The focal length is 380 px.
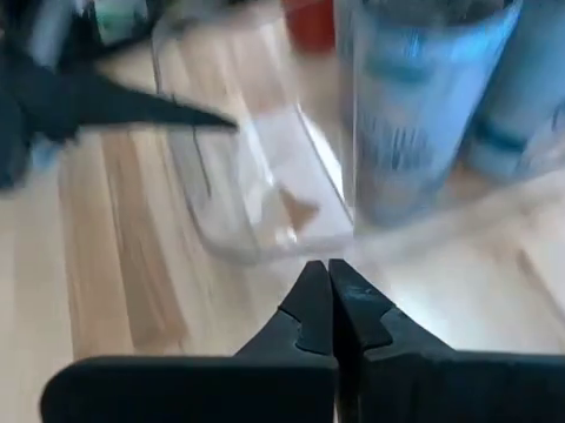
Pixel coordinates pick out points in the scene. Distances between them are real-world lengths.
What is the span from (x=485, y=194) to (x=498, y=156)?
3.0 cm

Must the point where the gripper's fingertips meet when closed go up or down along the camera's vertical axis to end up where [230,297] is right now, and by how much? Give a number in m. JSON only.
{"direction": "down", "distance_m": 0.040}

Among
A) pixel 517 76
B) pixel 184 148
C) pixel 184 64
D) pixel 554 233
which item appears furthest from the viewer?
pixel 184 64

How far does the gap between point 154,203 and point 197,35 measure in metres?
0.18

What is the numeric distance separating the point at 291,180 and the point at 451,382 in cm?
25.5

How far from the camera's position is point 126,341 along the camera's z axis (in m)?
0.26

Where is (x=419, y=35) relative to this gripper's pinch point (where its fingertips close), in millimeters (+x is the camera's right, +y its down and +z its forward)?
(35, -78, 19)

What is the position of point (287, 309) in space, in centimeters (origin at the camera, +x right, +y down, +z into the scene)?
(0.1, 1.9, 7.4)

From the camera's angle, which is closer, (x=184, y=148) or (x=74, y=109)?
(x=74, y=109)

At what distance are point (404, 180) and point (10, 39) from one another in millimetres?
188

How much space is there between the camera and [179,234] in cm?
28.7

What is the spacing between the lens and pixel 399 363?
0.178 feet

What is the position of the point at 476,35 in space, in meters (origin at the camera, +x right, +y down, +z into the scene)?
(0.064, -0.058, 0.126)

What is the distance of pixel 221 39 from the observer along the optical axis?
0.36 m

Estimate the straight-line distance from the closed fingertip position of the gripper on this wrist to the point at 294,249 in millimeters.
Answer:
157

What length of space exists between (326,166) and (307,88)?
3.04 inches

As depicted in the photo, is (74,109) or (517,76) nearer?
(74,109)

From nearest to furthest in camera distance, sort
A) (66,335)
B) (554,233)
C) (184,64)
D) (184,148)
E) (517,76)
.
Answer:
(517,76), (554,233), (66,335), (184,148), (184,64)

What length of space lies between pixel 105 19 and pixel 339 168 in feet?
0.91

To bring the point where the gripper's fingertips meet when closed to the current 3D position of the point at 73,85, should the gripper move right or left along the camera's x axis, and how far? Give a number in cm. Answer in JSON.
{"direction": "left", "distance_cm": 8.7}

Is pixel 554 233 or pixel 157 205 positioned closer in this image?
pixel 554 233

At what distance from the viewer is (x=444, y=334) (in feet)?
0.75

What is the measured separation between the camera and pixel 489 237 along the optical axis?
9.70 inches

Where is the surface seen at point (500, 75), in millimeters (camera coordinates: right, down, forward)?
(112, -70, 195)

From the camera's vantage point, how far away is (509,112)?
205mm

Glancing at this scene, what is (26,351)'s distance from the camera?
10.62 inches

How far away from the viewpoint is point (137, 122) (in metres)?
0.15
